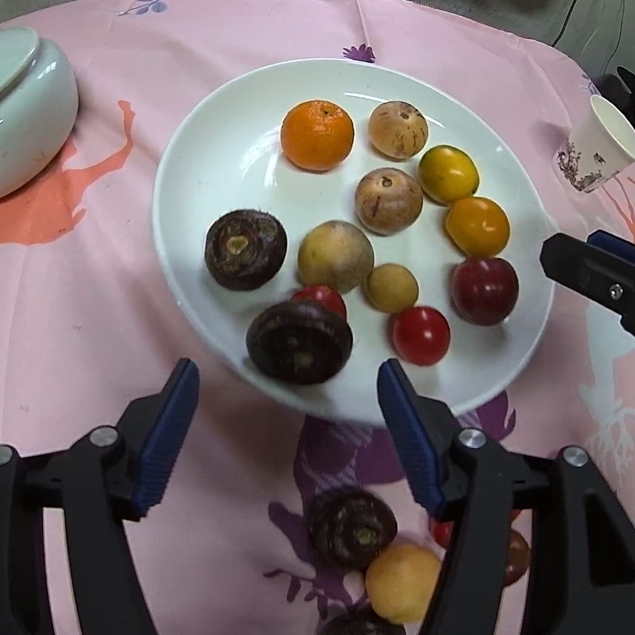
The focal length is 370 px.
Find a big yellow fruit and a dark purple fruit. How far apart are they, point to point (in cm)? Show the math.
Big yellow fruit: at (446, 172), depth ≈ 21.6 cm
Dark purple fruit: at (247, 241), depth ≈ 18.6 cm
Difference in the image plane ≈ 12.9 cm
Depth difference = 21.6 - 18.6 = 3.0 cm
Straight-line distance = √(difference in the image plane² + depth difference²) = √(12.9² + 3.0²) = 13.2 cm
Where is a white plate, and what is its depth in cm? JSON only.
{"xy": [220, 163], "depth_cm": 22.7}
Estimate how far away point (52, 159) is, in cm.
22.7
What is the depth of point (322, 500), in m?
0.164
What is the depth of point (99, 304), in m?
0.187
